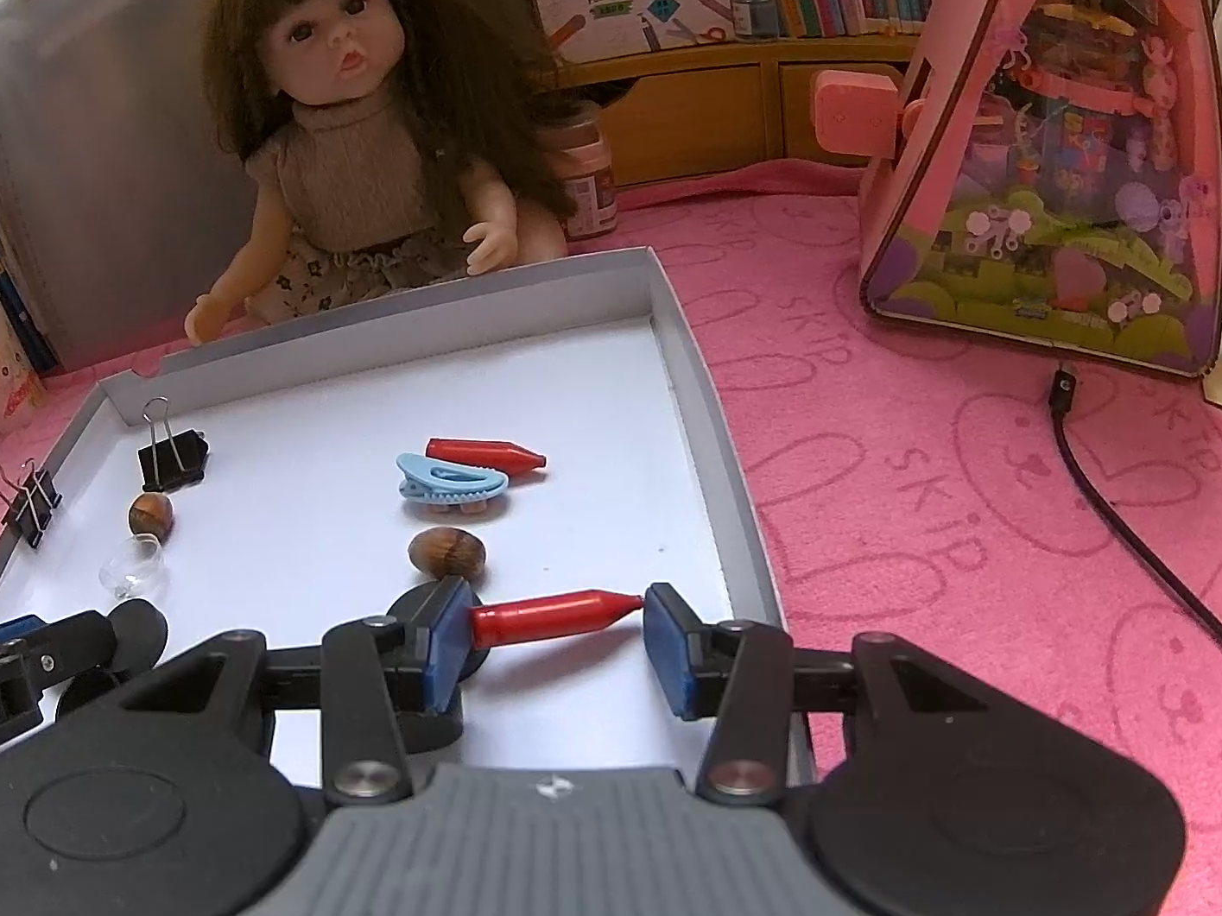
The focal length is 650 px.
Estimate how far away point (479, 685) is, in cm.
17.0
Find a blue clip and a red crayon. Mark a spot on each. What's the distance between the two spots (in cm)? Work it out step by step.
Blue clip: at (432, 483), depth ≈ 21.4 cm
Red crayon: at (513, 459), depth ≈ 22.1 cm
Difference across the image ≈ 2.8 cm
Depth difference = 22.1 - 21.4 = 0.7 cm
Total distance = sqrt(difference across the image^2 + depth difference^2) = sqrt(2.8^2 + 0.7^2) = 2.9 cm
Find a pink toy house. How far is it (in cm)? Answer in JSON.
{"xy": [1050, 194], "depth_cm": 18.5}
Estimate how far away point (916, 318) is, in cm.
24.0
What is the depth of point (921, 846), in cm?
4.1
